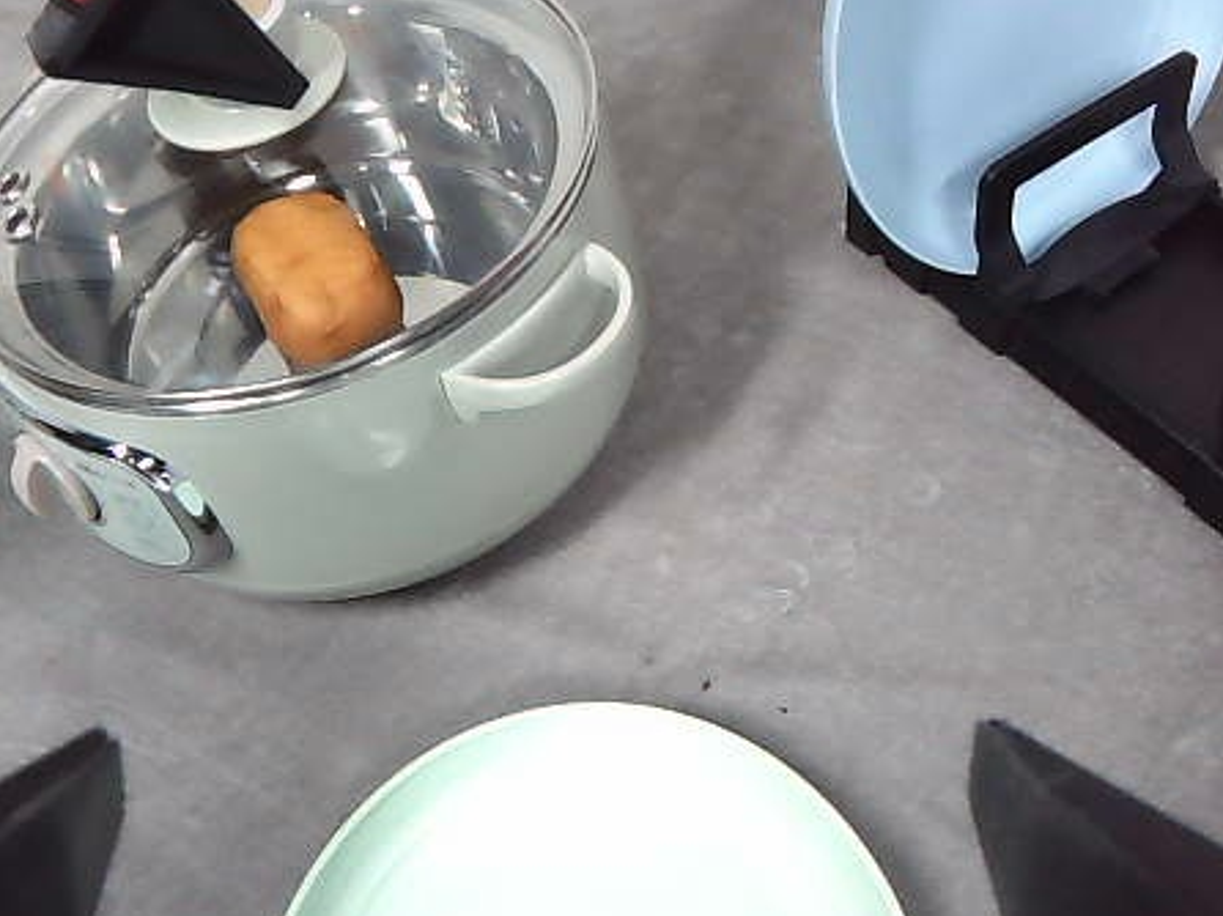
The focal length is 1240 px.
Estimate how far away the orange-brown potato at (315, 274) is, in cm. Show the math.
True span ≈ 5.0 cm
Endpoints: (256, 304), (371, 246)
Span in pixels = √((371 - 256)² + (304 - 246)²) = 129 px
Depth = focal length · true span / span in pixels = 1240 · 5.0 / 129 = 48.1 cm
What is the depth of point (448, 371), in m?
0.396
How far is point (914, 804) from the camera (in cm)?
41.0
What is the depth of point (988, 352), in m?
0.513
